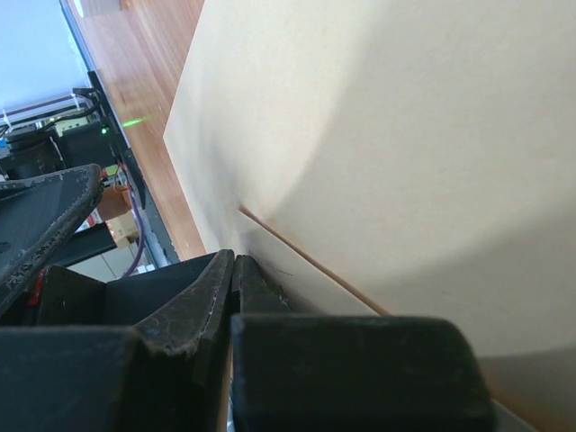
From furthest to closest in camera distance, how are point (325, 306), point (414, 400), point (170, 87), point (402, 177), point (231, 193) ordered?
point (170, 87), point (231, 193), point (325, 306), point (402, 177), point (414, 400)

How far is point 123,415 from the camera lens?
33 millimetres

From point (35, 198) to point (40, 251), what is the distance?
0.067ft

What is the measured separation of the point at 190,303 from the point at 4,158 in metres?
0.45

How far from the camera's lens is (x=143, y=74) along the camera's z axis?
0.699 ft

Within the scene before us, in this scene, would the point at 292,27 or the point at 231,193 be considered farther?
the point at 231,193

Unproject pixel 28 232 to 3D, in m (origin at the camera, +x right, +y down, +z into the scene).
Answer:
(-0.082, 0.005, 0.114)

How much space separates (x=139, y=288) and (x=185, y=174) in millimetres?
68

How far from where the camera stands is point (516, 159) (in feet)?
0.14

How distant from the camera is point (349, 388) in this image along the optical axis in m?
0.03

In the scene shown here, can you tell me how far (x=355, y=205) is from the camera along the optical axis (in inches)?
2.89

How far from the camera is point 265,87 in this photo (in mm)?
88

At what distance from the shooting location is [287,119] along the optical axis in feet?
0.28

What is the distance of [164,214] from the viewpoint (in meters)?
0.39

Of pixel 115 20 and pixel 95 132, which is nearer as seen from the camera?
pixel 115 20

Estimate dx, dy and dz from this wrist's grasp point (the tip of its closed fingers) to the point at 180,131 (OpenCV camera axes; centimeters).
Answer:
(-3.0, -5.7, 3.0)

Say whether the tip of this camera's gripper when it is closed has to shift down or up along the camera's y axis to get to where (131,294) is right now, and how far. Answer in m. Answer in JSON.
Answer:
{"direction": "down", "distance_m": 0.026}

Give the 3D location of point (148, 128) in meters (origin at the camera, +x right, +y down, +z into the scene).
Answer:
(-0.103, -0.065, 0.274)

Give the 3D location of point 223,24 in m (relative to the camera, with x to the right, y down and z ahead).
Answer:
(-0.016, -0.048, 0.096)

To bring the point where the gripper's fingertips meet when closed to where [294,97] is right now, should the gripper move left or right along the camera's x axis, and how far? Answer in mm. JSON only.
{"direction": "right", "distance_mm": 22}

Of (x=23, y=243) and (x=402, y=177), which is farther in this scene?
(x=23, y=243)

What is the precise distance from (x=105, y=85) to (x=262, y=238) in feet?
1.32

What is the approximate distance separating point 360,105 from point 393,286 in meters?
0.03

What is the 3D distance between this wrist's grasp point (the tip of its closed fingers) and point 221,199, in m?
0.03

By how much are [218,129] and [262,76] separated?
0.149 feet

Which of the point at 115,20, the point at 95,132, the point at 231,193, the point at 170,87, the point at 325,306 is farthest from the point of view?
the point at 95,132

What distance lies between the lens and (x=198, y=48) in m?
0.12
